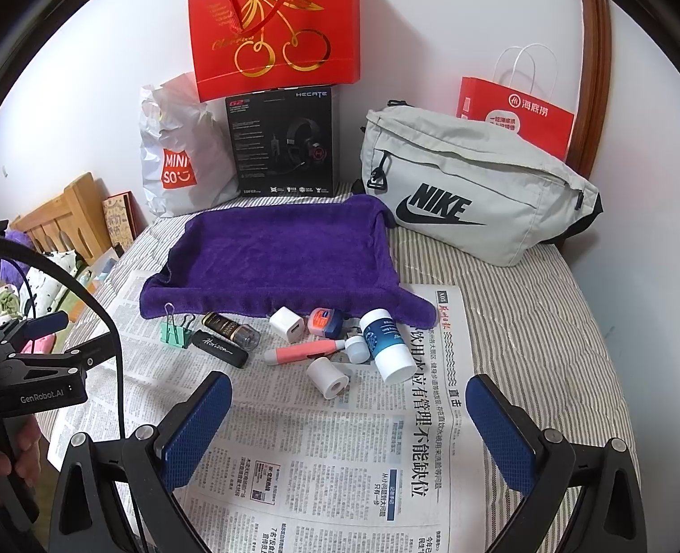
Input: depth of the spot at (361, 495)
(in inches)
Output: 7.0 inches
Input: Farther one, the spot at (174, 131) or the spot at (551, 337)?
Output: the spot at (174, 131)
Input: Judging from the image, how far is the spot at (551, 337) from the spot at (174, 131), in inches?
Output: 27.0 inches
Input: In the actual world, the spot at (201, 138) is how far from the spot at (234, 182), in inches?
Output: 5.6 inches
